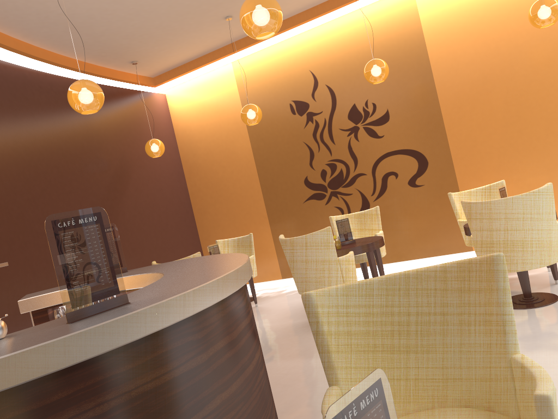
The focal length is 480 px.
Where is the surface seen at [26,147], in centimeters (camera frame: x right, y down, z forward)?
(-308, -76, 589)

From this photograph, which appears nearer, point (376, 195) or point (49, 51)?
point (49, 51)

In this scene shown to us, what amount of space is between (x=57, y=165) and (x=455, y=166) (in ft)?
17.7

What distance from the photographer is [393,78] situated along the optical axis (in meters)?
6.98

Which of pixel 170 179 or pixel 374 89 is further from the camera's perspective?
pixel 170 179

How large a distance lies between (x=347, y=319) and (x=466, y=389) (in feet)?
1.65

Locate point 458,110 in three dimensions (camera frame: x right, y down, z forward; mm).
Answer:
(2456, -1357, 6630)

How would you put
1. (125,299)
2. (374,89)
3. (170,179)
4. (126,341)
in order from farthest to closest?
(170,179), (374,89), (125,299), (126,341)

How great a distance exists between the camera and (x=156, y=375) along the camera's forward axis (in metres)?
1.81

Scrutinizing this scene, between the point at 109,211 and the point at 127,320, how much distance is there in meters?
5.76

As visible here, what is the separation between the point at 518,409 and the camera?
5.38ft

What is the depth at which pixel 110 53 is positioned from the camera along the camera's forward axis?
6.90 metres

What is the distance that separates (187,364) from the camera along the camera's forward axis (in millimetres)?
1934

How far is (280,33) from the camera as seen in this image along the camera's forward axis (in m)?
7.29

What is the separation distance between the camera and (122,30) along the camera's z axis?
6.26m

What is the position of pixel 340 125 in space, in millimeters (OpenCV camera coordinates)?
(942, -1286, 7429)

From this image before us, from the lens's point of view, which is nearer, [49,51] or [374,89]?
[49,51]

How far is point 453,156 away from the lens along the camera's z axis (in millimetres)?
6727

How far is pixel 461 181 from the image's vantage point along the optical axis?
6.72 m

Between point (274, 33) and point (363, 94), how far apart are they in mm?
4038

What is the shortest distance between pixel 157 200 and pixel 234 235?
1.46 meters

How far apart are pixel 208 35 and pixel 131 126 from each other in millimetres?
2018

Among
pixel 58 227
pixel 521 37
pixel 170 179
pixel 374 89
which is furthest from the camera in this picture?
pixel 170 179
